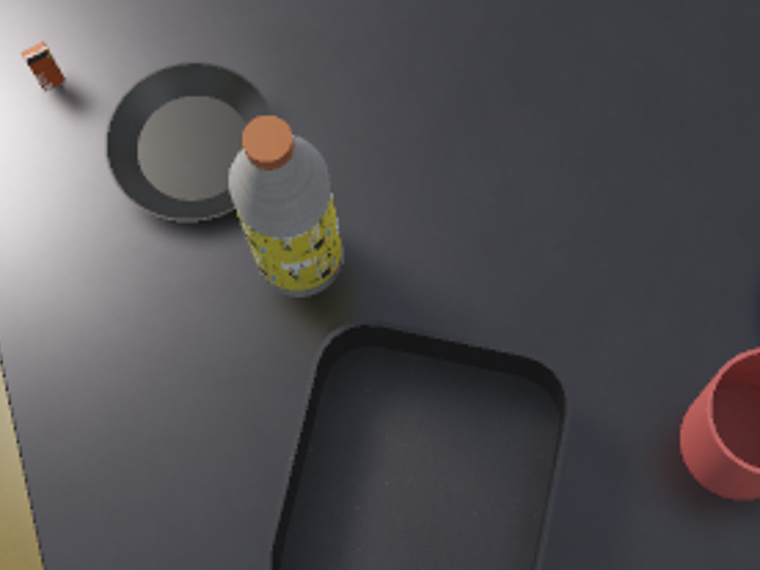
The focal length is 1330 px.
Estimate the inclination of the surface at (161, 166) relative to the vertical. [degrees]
90
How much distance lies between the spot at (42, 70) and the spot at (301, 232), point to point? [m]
0.283
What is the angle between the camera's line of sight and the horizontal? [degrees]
71
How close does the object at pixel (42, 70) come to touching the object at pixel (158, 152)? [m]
0.052
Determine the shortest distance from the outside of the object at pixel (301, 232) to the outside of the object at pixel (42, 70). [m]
0.201
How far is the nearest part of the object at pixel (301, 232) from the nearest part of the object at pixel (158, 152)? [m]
0.022
